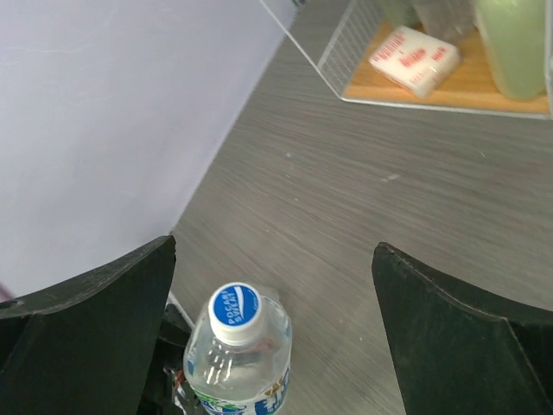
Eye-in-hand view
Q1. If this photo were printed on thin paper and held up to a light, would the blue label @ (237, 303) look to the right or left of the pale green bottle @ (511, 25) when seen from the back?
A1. right

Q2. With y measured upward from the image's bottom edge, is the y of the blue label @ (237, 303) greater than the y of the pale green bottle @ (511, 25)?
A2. no

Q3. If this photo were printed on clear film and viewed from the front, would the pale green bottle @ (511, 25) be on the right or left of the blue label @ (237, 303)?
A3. right

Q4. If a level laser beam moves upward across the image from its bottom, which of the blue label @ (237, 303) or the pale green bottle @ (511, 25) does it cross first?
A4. the blue label

